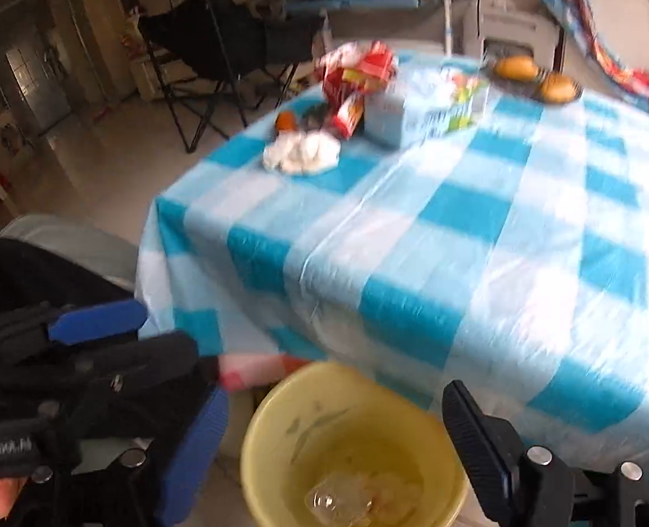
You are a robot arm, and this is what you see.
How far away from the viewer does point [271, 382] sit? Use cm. 40.2 centimeters from the camera.
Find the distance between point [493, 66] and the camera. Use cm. 39.7 centimeters or so.
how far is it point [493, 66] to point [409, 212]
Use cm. My estimate is 36.8 centimeters.
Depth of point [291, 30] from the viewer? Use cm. It's 95.4 centimeters away.
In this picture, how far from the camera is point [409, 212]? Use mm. The depth is 215 millimeters.
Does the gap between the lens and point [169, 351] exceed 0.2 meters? Nope.
